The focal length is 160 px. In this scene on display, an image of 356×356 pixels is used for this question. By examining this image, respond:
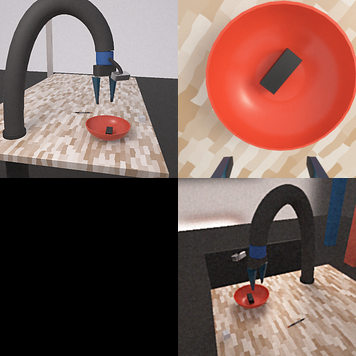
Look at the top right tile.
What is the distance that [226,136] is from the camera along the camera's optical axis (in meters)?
0.272

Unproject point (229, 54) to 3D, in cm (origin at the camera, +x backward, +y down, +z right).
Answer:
(-21.4, -4.5, -4.9)

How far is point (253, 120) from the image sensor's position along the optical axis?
0.791ft

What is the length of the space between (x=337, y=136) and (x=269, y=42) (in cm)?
18.8

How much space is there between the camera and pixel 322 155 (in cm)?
27.6

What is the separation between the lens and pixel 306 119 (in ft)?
0.785

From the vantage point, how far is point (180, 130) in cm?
27.1

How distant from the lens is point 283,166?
0.930 ft

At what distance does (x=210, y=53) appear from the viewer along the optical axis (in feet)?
0.621

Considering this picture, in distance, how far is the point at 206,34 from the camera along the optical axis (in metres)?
0.233

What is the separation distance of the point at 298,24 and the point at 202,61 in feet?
0.479

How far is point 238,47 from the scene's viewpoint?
0.713 feet

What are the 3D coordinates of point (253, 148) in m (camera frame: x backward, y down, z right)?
(-0.276, 0.101, -0.023)

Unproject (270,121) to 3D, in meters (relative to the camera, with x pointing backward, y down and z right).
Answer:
(-0.246, 0.050, 0.006)
